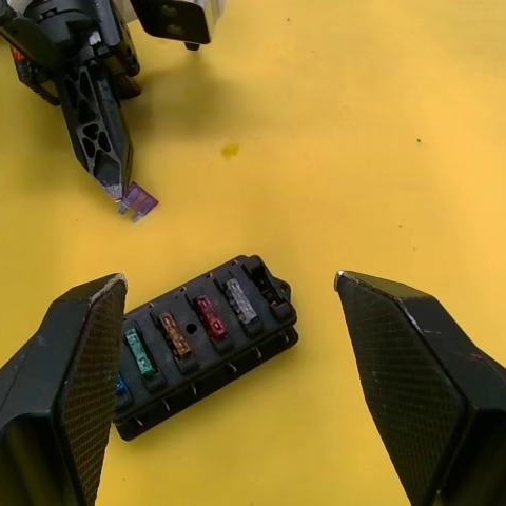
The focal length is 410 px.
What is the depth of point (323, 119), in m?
0.259
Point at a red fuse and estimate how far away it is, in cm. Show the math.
Position in the image: (213, 324)
Edge pixels: (199, 296), (221, 340)
Apparent size = sqrt((221 - 199)^2 + (340 - 296)^2) = 49 px
True size ≈ 2.1 cm
Distance = focal length * true size / apparent size = 410 * 2.1 / 49 = 17.6 cm
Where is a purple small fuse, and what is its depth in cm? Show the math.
Position in the image: (136, 199)
Edge pixels: (124, 195), (147, 213)
Apparent size = sqrt((147 - 124)^2 + (213 - 195)^2) = 29 px
True size ≈ 1.6 cm
Distance = focal length * true size / apparent size = 410 * 1.6 / 29 = 22.6 cm
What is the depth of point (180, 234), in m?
0.221
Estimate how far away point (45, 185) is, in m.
0.229
